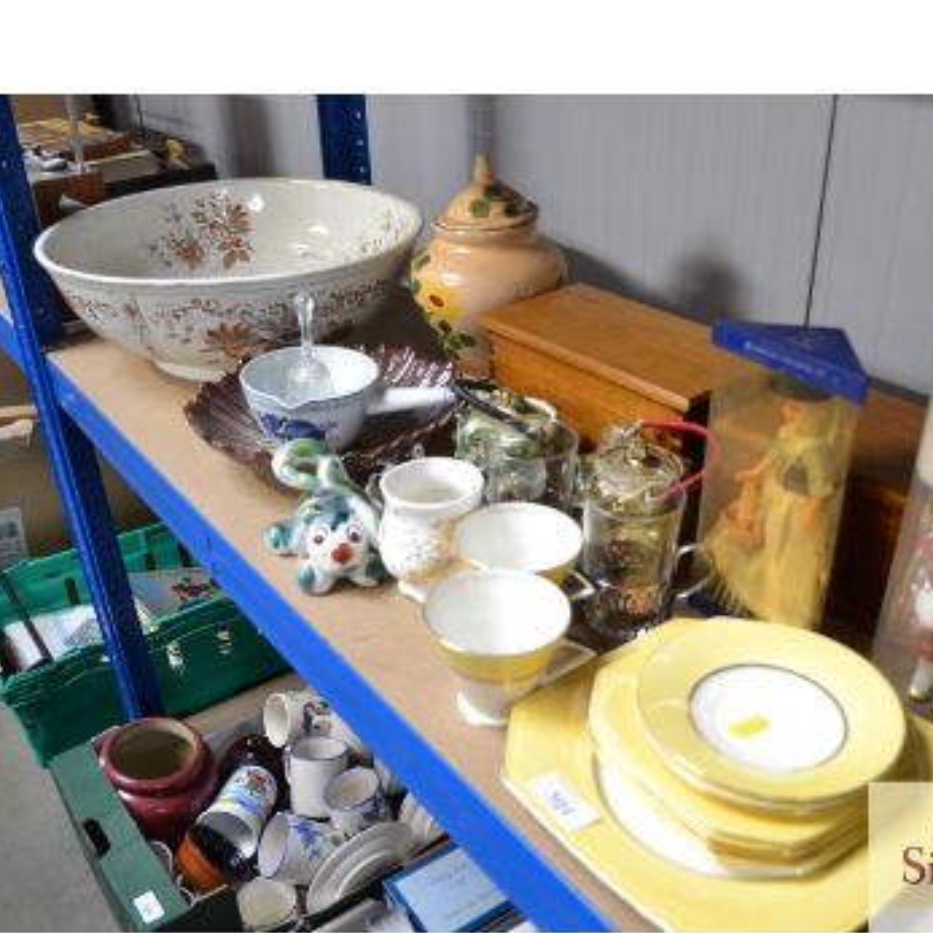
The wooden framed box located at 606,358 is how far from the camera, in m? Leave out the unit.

1.37

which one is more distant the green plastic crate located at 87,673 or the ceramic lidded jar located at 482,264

green plastic crate

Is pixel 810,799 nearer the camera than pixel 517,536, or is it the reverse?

pixel 810,799

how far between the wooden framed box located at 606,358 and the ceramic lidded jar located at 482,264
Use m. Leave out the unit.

0.20

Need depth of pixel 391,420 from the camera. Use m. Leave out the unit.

1.47

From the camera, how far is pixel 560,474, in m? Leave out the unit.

1.34

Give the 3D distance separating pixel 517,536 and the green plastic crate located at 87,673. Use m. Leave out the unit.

0.96

